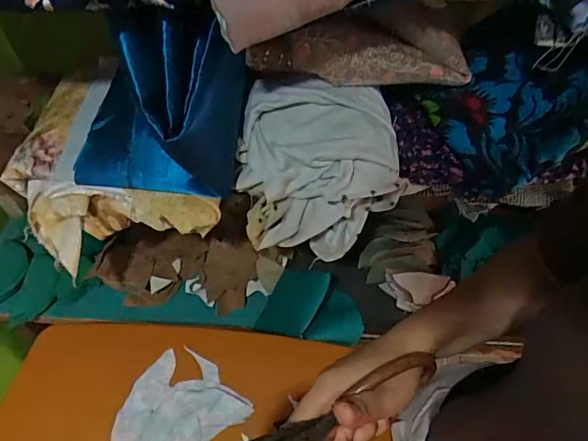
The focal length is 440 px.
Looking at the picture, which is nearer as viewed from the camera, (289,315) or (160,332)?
(160,332)

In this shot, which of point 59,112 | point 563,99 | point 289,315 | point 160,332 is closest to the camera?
point 563,99

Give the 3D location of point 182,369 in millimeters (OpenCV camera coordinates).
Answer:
(-143, 191, 564)

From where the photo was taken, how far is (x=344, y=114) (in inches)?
19.18

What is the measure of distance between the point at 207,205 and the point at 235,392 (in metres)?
0.232

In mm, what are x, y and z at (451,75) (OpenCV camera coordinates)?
(179, -165, 502)

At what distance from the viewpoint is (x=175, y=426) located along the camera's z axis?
1.702 ft

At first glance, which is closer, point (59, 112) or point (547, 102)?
point (547, 102)

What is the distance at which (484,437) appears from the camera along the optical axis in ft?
0.963

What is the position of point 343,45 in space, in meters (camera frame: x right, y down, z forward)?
(0.053, -0.188, 0.473)

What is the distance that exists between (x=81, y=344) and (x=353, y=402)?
0.430 metres

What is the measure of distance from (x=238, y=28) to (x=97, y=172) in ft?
0.804

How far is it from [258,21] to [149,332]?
419 millimetres

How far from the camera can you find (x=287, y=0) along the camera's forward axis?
1.164 ft

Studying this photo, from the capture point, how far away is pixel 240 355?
1.856 ft

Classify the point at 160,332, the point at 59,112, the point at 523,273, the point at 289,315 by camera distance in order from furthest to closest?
the point at 289,315, the point at 160,332, the point at 59,112, the point at 523,273

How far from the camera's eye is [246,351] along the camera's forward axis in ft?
1.864

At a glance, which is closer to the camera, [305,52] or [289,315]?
[305,52]

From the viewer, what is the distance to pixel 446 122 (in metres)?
0.509

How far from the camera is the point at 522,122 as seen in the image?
1.575ft

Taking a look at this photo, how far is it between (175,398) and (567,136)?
0.530m

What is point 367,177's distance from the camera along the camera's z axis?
18.84 inches

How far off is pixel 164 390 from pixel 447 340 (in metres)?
0.365
